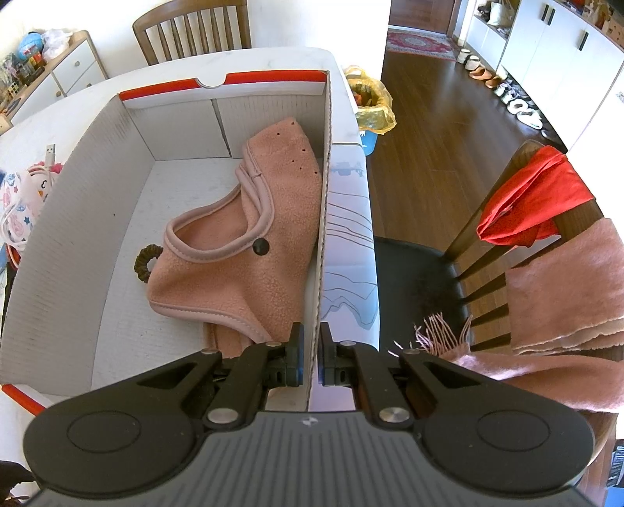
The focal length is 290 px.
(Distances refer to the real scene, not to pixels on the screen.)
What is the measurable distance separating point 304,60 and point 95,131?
1.090 ft

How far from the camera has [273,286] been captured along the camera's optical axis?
0.187m

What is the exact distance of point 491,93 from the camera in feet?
5.056

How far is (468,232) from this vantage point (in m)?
0.491

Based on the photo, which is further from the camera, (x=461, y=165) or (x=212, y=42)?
(x=461, y=165)

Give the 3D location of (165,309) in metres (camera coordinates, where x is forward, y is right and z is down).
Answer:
(0.179, -0.097, 0.033)

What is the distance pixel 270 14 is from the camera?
0.798 metres

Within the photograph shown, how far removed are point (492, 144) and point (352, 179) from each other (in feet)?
5.023

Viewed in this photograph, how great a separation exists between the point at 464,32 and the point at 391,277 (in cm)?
269.1

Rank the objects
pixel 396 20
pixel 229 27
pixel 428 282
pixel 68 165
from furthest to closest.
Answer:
1. pixel 396 20
2. pixel 229 27
3. pixel 428 282
4. pixel 68 165

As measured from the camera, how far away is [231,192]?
0.259m

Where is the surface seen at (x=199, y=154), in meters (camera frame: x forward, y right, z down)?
(0.281, -0.117, -0.113)

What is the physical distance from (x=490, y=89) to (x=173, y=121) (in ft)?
7.481

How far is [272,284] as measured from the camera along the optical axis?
0.187 m

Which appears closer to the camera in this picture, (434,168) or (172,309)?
(172,309)

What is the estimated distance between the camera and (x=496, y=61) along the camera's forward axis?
150.5cm

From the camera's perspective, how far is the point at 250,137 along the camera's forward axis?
0.258 meters

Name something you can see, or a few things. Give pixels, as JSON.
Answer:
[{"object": "brown hair tie", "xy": [143, 262]}]
